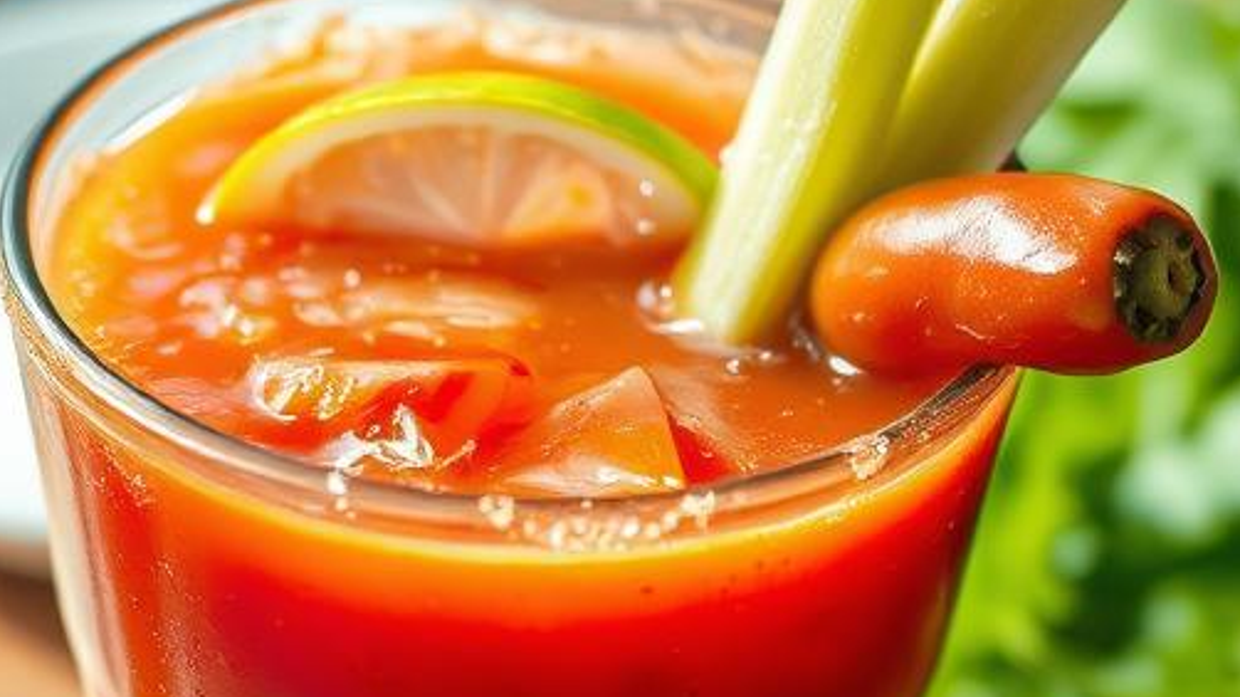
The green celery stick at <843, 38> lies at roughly 389 millimetres from the camera.
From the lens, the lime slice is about 416 millimetres away.
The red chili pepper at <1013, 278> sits 374 millimetres from the camera.
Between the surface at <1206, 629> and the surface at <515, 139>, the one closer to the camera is the surface at <515, 139>.
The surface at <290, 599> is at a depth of 390 millimetres.
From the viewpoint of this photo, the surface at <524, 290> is 414 millimetres away.
